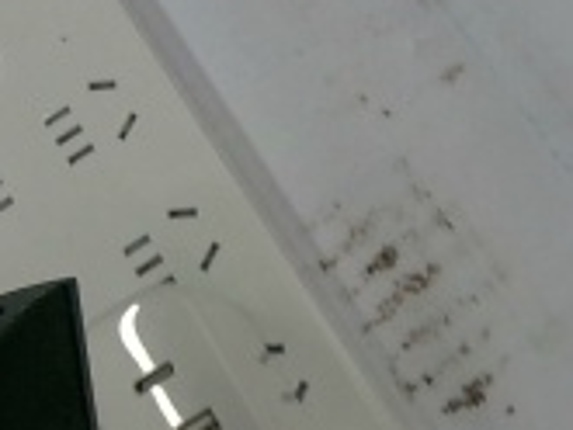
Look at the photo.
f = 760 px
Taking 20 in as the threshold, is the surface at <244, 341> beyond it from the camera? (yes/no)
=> no
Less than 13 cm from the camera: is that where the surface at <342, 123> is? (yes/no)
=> no
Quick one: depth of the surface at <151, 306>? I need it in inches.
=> roughly 7.7 in
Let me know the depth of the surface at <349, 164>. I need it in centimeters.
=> roughly 22.4 cm
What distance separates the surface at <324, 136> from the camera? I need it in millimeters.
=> roughly 227 mm
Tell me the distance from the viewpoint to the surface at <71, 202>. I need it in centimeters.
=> roughly 20.4 cm
